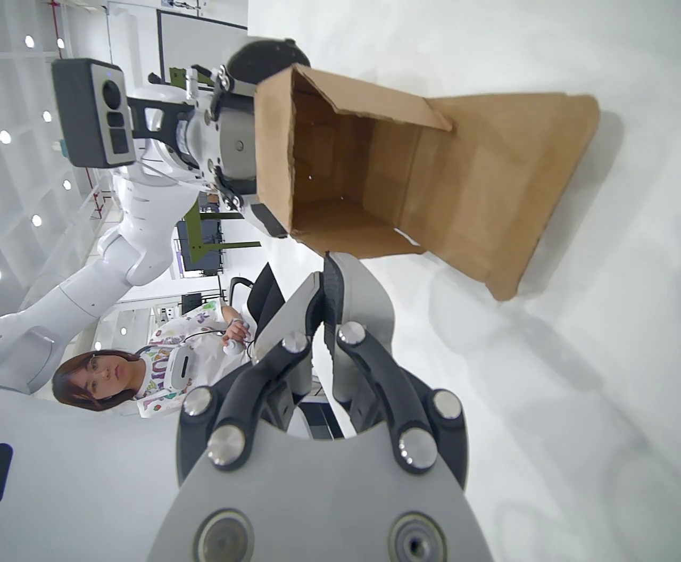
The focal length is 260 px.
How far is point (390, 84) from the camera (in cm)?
16.9
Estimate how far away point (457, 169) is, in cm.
13.0
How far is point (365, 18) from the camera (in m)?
0.180
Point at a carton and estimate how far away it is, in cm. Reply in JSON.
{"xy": [372, 174], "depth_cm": 18.5}
